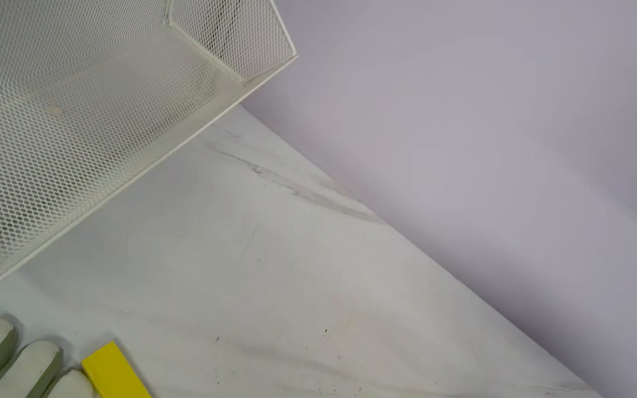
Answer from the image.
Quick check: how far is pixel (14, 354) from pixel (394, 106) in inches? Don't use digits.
nineteen inches
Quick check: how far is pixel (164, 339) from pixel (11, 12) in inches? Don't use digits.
ten inches
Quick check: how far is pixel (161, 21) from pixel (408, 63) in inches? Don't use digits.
twelve inches
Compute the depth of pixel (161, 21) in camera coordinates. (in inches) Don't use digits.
fifteen inches
